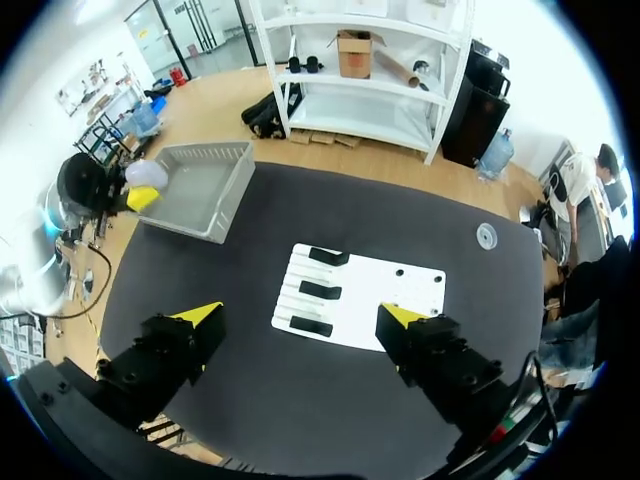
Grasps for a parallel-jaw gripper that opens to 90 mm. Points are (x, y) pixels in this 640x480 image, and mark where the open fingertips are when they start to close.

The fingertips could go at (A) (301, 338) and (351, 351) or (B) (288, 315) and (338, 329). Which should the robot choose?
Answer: B

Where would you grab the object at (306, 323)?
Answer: [[309, 338], [315, 314]]

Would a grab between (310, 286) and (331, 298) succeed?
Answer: No

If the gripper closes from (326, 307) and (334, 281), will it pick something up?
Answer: Yes

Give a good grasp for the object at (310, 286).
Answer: [[317, 304], [323, 280]]

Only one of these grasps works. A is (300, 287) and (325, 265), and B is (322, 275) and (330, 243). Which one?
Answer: B

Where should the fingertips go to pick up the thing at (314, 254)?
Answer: [[326, 270], [332, 248]]

